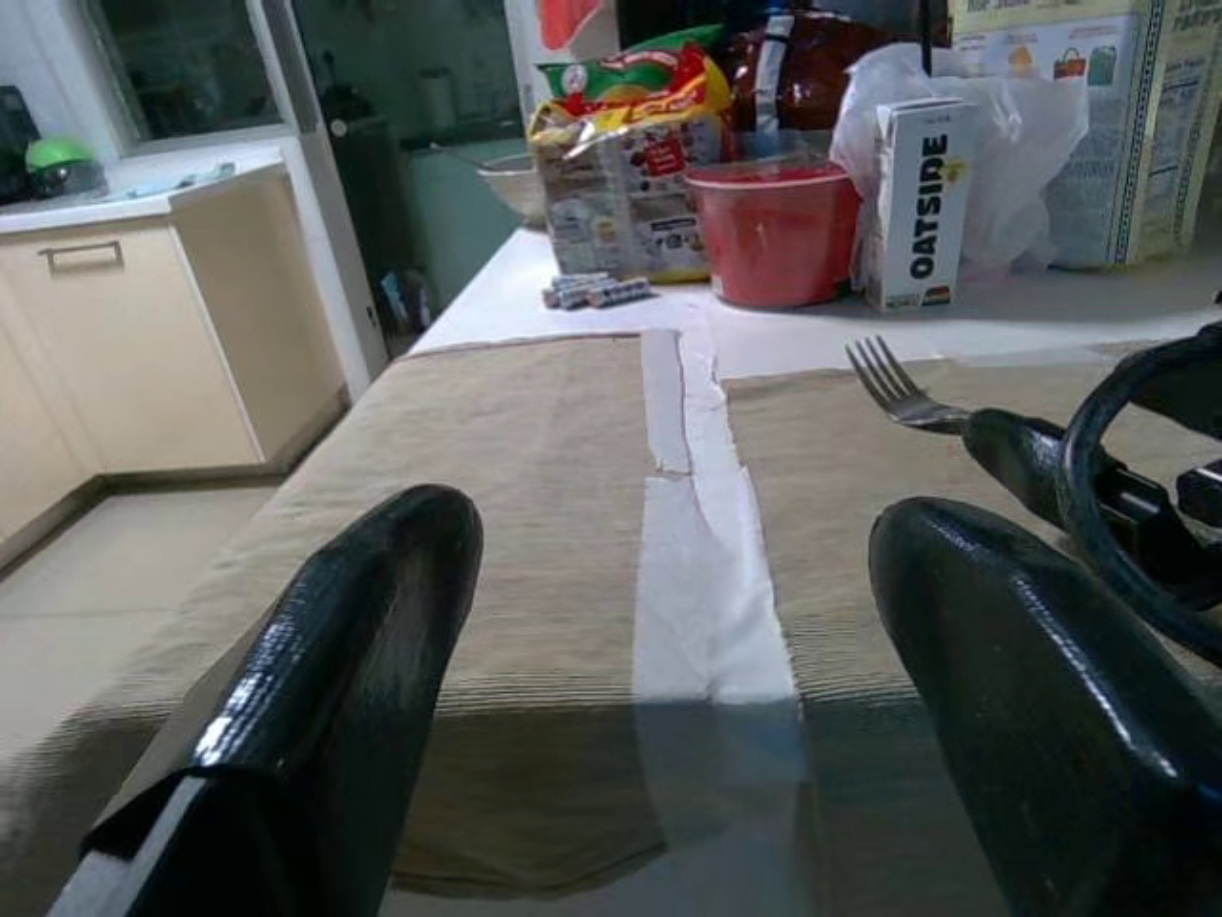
closer one (the printed snack bag @ (613,161), the red tub): the red tub
the Oatside carton @ (927,134) longest dimension: 117 millimeters
camera-to-silver metal fork distance: 364 millimeters
depth of the Oatside carton @ (927,134): 422 millimeters
